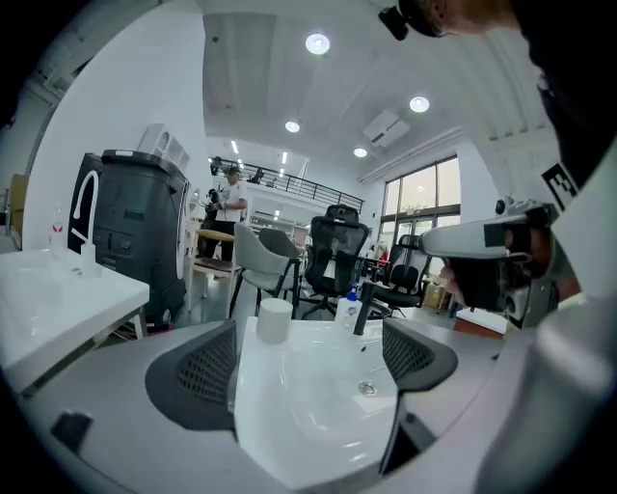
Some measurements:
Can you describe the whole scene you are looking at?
I see a bright, white-walled indoor space through a wide fisheye view, with a white sink basin in front of me holding a white cylindrical container and a pump bottle on its rim. Behind it are several chairs, a large dark container on the left and a person in a white top standing further back. Tall windows are on the right, and there is a railing higher up in the background.
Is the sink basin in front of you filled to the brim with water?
No, the basin is not full of water.
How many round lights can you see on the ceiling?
Four round lights
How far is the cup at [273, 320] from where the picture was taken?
0.3m
